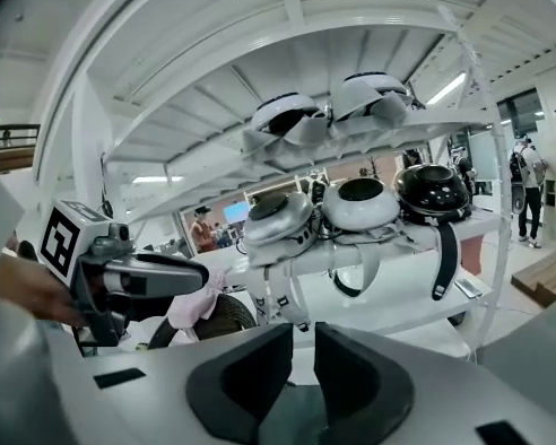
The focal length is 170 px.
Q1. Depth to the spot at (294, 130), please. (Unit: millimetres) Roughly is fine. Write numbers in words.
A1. Four hundred sixty-three millimetres.

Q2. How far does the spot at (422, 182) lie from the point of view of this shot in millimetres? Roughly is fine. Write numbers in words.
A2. Five hundred fifty-four millimetres.

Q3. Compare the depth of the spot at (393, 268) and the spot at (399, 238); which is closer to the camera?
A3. The spot at (399, 238).

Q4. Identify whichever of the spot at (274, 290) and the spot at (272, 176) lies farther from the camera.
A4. The spot at (272, 176).

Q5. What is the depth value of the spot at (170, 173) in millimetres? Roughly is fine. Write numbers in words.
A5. One thousand three hundred eighty-three millimetres.

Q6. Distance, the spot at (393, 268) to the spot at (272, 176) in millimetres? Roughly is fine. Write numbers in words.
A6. One thousand one millimetres.

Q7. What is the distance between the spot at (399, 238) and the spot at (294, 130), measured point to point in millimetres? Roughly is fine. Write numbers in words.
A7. Four hundred eighty-three millimetres.

